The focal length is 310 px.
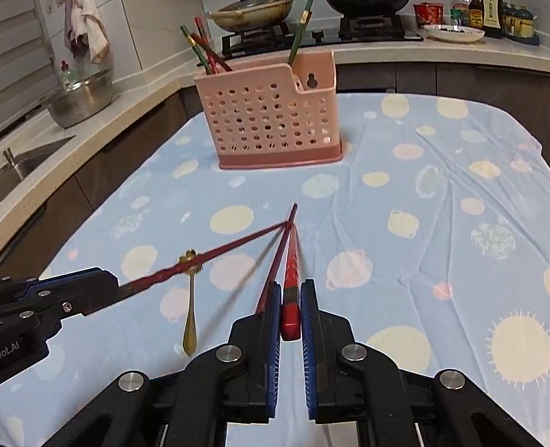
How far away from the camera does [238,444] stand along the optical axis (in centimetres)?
17.9

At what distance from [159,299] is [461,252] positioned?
29.7cm

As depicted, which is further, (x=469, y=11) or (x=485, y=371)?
(x=469, y=11)

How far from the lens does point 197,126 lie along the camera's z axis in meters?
0.63

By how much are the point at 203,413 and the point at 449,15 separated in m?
1.46

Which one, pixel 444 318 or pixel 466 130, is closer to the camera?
pixel 444 318

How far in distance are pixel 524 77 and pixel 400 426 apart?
3.329ft

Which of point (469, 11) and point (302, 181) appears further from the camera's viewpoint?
point (469, 11)

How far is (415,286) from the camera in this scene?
24.9 centimetres

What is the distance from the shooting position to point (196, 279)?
0.31 meters

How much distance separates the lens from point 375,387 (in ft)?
0.21

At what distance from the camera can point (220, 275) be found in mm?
307

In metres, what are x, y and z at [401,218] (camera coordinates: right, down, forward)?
(0.133, -0.005, 0.315)

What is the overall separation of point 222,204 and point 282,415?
0.27 metres

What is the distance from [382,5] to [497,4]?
1.455ft

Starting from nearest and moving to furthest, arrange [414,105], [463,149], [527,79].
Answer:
[463,149]
[414,105]
[527,79]

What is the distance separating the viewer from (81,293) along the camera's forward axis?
13.8cm

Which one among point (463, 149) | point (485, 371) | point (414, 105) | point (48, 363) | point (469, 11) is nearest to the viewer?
point (485, 371)

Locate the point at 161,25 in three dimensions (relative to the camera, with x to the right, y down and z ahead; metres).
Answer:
(-0.450, -0.761, 0.997)

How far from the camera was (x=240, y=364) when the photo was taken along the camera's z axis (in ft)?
0.25

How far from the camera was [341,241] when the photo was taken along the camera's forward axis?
1.013 ft

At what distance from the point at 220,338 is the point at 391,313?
0.14 meters

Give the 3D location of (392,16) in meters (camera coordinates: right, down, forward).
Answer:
(0.396, -0.713, 0.863)
